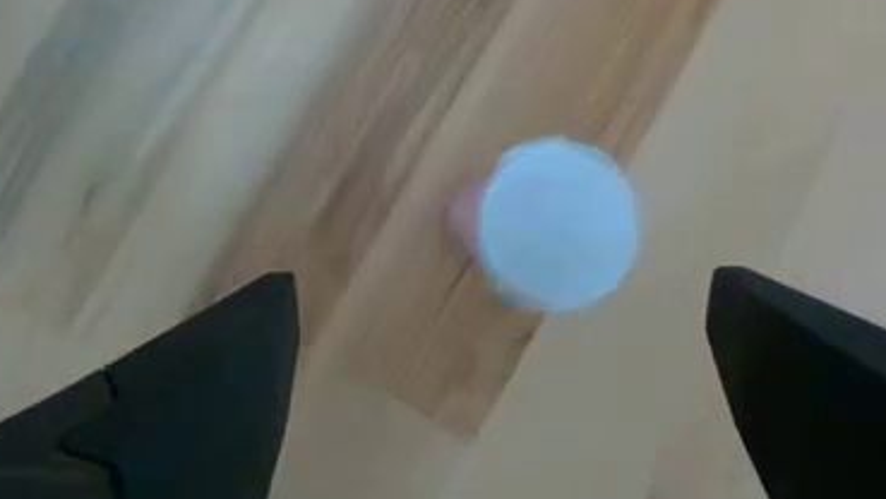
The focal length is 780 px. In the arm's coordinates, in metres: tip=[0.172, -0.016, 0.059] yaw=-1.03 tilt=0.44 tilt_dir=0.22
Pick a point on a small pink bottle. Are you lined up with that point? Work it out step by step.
Small pink bottle: at (551, 221)
Going straight down, the gripper lands at: (430, 272)
Gap right in the image: about 0.011 m
Gap up in the image: about 0.012 m
Image right, in the arm's axes = (cos(yaw), sin(yaw)) = (cos(-1.03), sin(-1.03)) = (0.515, -0.857)
Image up, in the arm's axes = (-sin(yaw), cos(yaw)) = (0.857, 0.515)
Move = gap right * image right + gap up * image up = 0.011 * (0.515, -0.857) + 0.012 * (0.857, 0.515) = (0.016, -0.003) m
New position = tip + move = (0.172, -0.016) + (0.016, -0.003) = (0.188, -0.019) m
Distance to move = sqrt(0.016^2 + (-0.003)^2) = 0.016 m
Lined up (within 0.02 m)? 0.016 < 0.02, so yes
